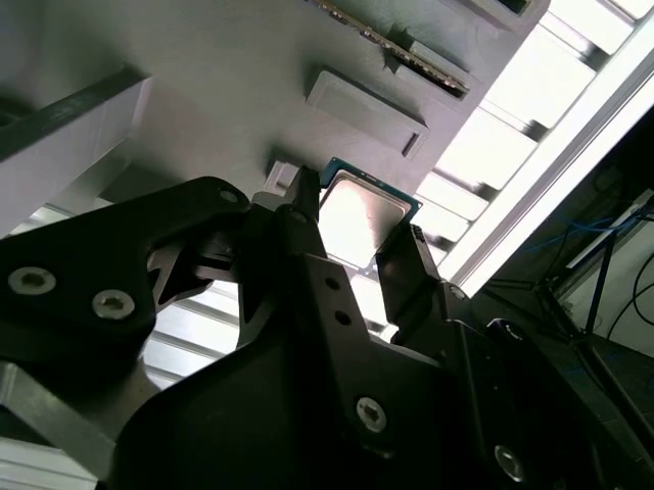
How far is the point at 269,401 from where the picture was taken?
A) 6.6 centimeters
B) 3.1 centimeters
A) 6.6 centimeters
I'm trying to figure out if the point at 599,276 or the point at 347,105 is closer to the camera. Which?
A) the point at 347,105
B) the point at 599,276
A) the point at 347,105
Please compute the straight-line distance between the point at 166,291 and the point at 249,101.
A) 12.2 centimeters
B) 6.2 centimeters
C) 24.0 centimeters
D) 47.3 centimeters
A) 12.2 centimeters
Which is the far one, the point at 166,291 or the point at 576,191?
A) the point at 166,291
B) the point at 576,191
B) the point at 576,191
